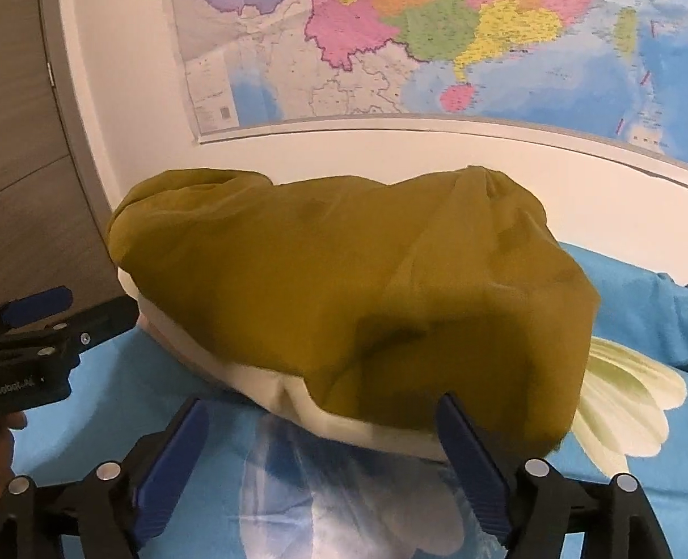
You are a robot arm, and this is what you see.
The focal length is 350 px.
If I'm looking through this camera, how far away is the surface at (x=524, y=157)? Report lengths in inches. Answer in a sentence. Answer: Looking through the camera, the surface at (x=524, y=157) is about 11.2 inches away.
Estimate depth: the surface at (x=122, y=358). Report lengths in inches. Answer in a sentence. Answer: The surface at (x=122, y=358) sits 11.8 inches from the camera.
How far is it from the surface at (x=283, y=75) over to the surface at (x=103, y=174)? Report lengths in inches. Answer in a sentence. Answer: The surface at (x=283, y=75) and the surface at (x=103, y=174) sit about 42.7 inches from each other.
